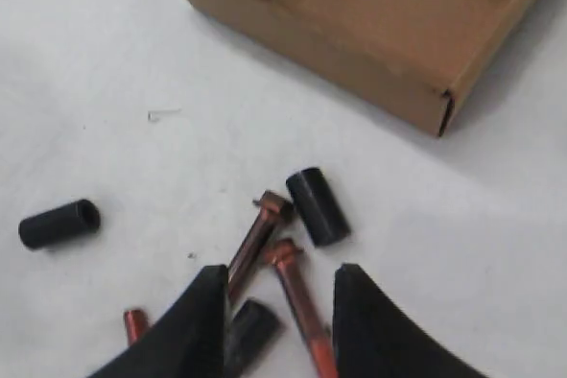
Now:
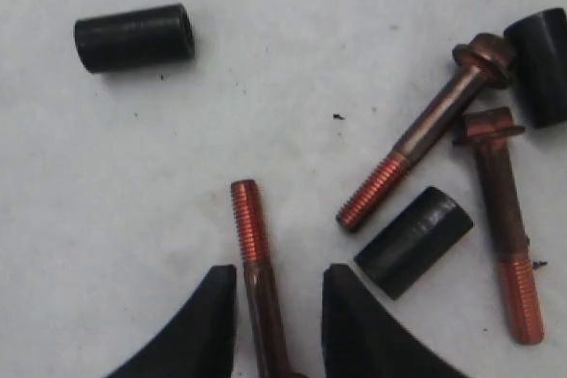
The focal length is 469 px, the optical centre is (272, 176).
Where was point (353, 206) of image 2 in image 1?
hidden
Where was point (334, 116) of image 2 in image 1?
[189, 256]
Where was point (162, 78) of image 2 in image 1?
[81, 244]
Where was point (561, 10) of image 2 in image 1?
[316, 168]
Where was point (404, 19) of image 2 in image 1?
[230, 183]
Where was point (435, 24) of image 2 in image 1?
[249, 184]
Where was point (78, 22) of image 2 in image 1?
[22, 221]
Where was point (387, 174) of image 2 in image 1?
hidden
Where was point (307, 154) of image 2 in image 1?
[175, 284]
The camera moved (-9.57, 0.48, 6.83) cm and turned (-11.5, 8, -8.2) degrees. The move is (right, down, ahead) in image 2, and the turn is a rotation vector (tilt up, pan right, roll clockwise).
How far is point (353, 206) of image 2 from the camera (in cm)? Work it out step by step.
In image 1: hidden, so can't triangulate
Estimated depth ≈ 15.1 cm
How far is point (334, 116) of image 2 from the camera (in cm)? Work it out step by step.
In image 1: (189, 256)
Lens distortion: small
Without the rotation = (189, 256) rotated by (11.5, -8, 8.2) degrees = (117, 145)
Parallax in x = 117 - 334 = -217 px
Pixels from centre = 117 - 272 = -155 px
Depth = (focal length · move right - pixels from centre · move ahead) / parallax = (469 · (-9.57) - (-155) · 6.83) / (-217) = (-4488.33 - (-1058.65)) / (-217) = -3429.68 / (-217) = 15.8 cm
